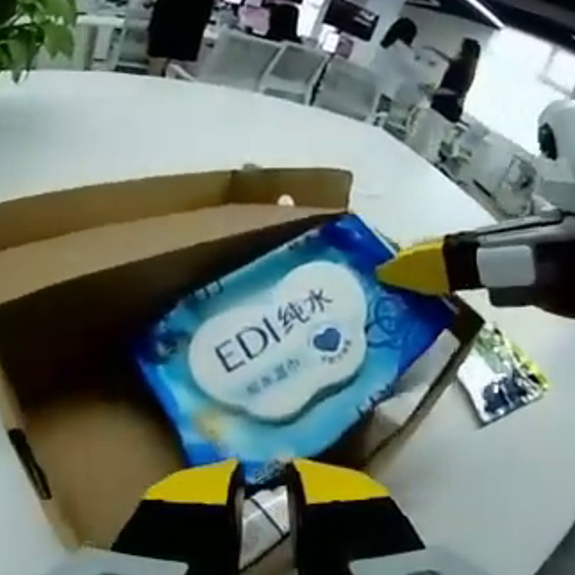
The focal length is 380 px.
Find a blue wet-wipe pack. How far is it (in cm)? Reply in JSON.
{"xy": [268, 361], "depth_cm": 20.5}
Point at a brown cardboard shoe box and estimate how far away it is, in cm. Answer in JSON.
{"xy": [63, 274], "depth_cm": 17.4}
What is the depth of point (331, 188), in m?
0.332
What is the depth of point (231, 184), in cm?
40.3
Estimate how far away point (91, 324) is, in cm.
19.8
